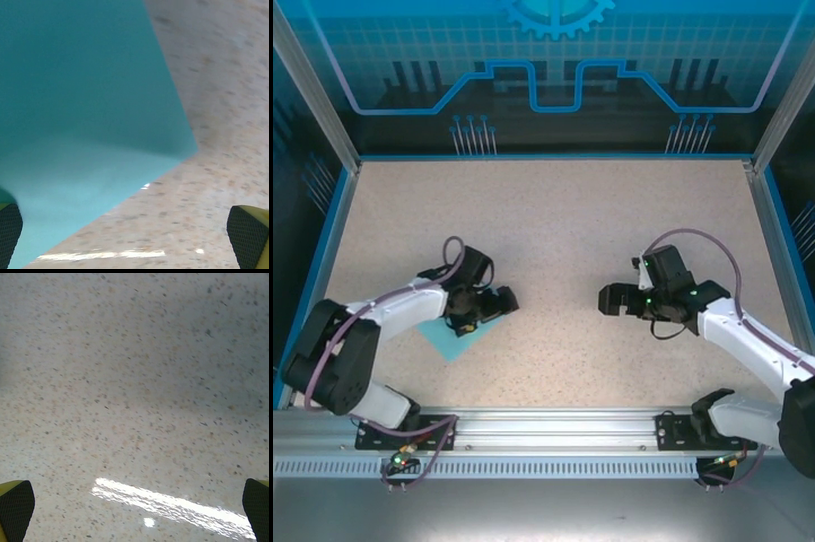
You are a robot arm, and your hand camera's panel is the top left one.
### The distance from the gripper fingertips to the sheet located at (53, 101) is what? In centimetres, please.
My estimate: 5.5cm.

